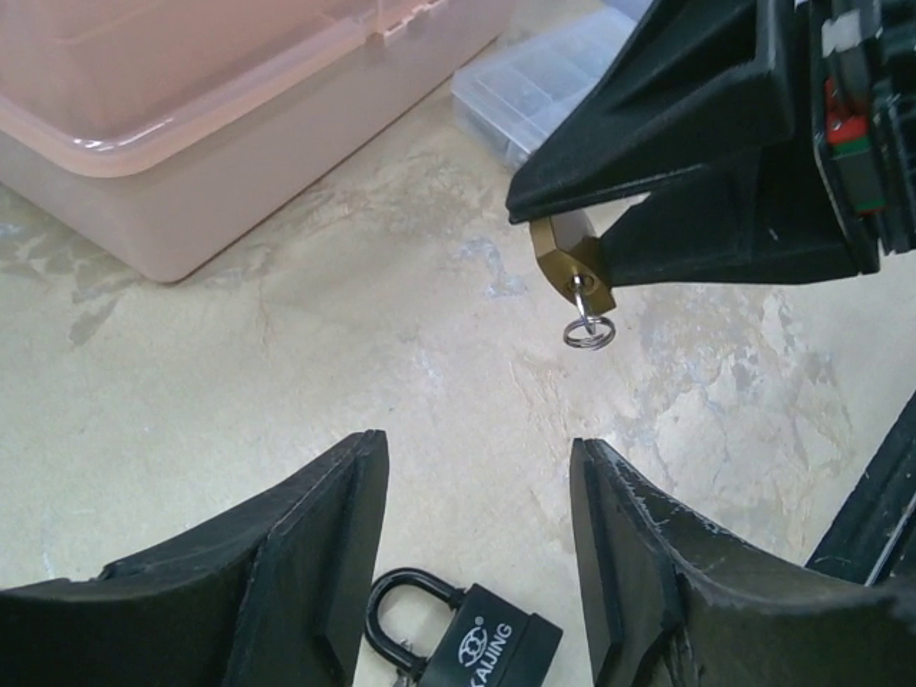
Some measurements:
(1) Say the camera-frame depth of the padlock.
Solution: ~10.6 inches.
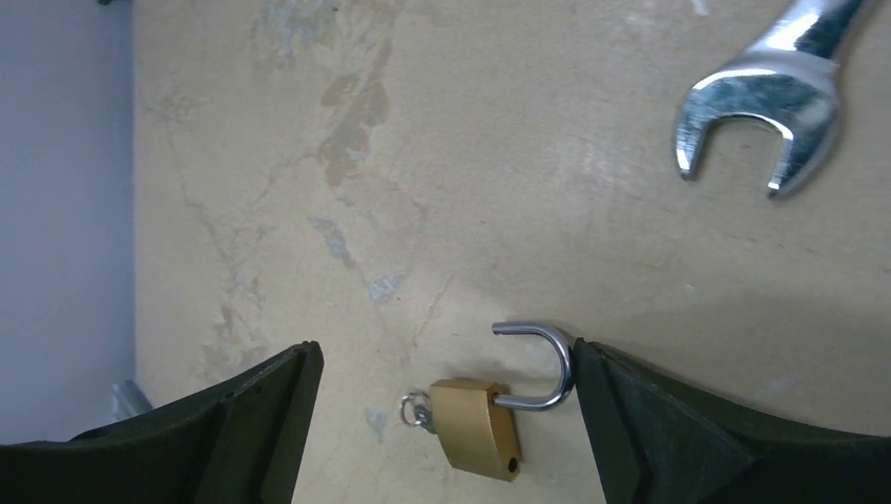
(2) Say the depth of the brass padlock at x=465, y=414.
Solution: ~6.8 inches.
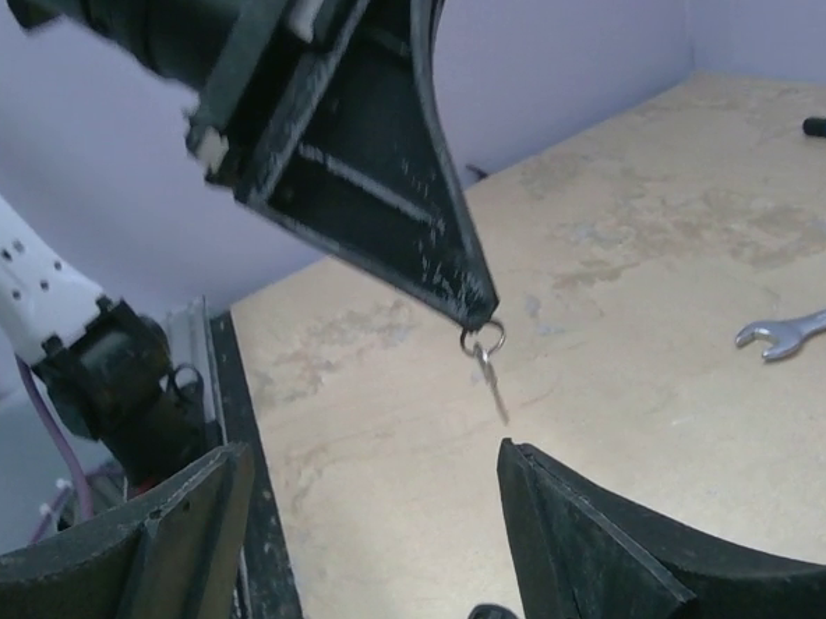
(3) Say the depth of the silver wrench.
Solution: ~15.5 inches.
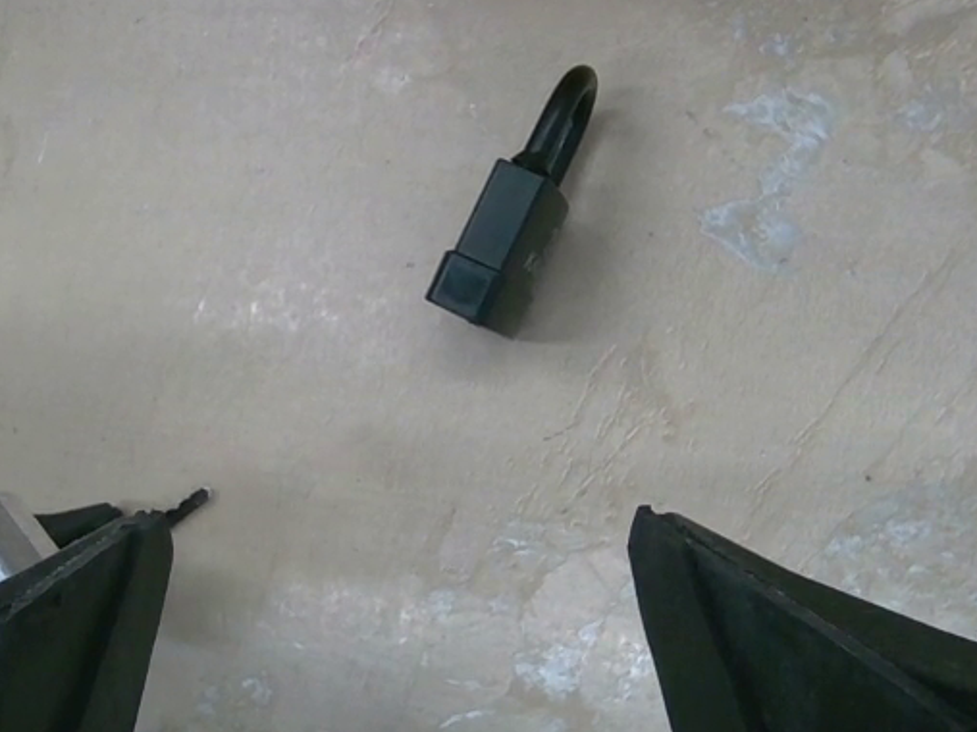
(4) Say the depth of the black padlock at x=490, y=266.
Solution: ~9.5 inches.
